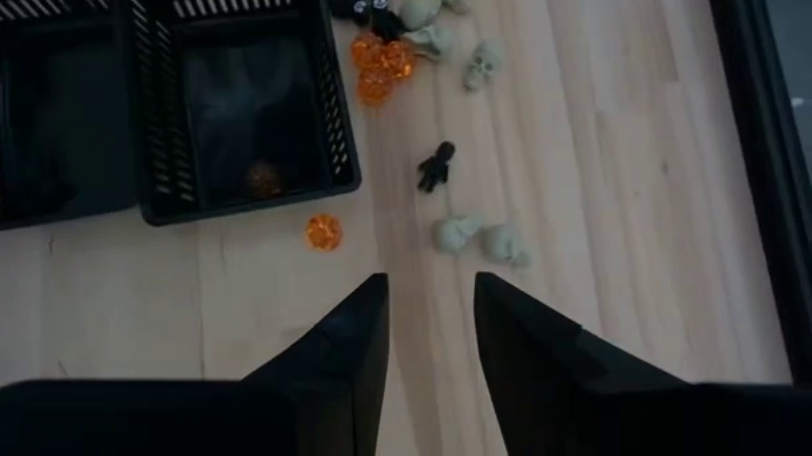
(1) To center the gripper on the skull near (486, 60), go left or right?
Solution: right
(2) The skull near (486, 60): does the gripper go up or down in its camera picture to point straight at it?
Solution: up
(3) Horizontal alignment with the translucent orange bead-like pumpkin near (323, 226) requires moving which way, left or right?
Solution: left
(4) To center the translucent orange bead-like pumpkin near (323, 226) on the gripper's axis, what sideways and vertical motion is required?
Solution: left 5.0 cm; down 4.4 cm
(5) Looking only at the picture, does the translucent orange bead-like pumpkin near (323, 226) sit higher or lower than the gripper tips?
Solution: higher
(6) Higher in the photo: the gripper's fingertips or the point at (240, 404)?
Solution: the gripper's fingertips
